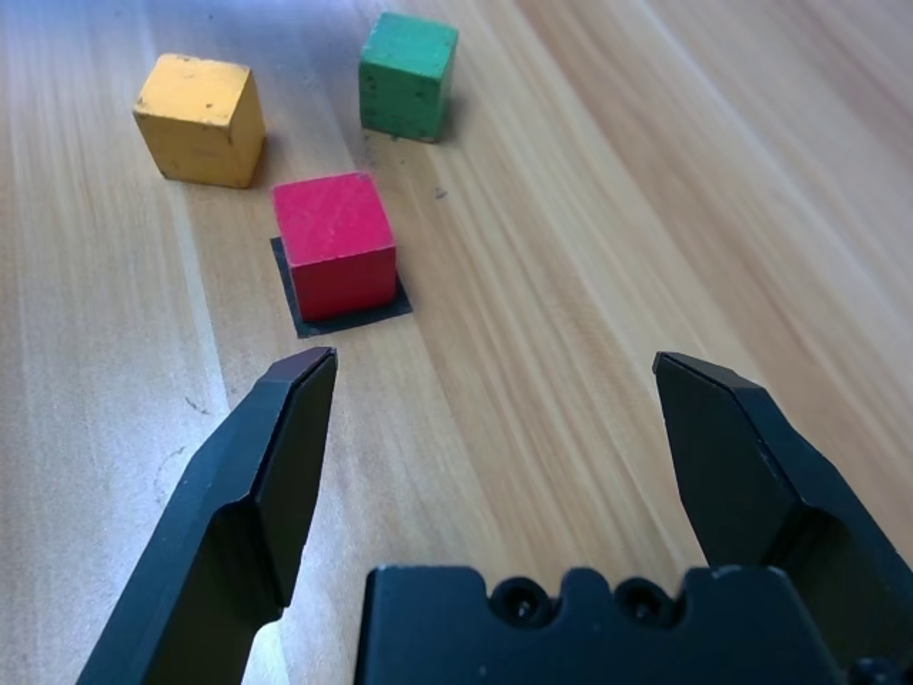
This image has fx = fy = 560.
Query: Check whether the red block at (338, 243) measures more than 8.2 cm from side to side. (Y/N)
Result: N
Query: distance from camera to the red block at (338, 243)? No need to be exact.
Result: The camera is 21 cm from the red block at (338, 243).
